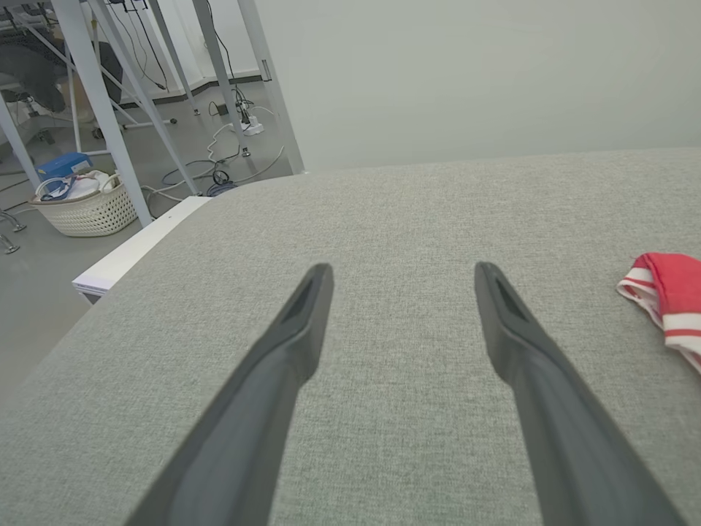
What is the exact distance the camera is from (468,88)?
1.867 feet

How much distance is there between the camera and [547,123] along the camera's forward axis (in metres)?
0.570

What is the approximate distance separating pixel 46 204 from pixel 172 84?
1638 millimetres

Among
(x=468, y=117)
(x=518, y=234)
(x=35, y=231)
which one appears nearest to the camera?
(x=518, y=234)

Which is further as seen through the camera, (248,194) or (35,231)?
(35,231)

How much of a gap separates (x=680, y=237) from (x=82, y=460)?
16.13 inches

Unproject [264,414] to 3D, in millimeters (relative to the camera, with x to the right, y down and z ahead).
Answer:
(-15, 28, 67)

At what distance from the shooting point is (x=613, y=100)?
52.0 cm

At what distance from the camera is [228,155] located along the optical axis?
1765 mm

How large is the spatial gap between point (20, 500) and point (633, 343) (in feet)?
1.147

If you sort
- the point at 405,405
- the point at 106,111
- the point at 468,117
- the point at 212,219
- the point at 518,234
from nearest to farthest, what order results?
the point at 405,405 < the point at 518,234 < the point at 212,219 < the point at 468,117 < the point at 106,111

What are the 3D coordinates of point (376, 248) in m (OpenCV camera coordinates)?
(0.022, -0.012, 0.294)

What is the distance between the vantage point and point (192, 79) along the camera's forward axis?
8.922 ft

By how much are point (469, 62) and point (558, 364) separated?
0.605 m

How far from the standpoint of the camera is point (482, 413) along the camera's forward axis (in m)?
0.176

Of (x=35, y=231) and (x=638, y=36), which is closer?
(x=638, y=36)

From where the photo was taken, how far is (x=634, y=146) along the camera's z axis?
0.552 metres

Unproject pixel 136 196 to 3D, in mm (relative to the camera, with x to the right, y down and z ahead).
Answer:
(-632, -197, 1109)

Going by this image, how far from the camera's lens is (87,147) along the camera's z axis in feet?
7.509

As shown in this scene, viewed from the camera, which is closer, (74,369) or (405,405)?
(405,405)

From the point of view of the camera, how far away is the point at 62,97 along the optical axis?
2137mm

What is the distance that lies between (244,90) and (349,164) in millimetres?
2407

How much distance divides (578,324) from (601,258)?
6.4cm
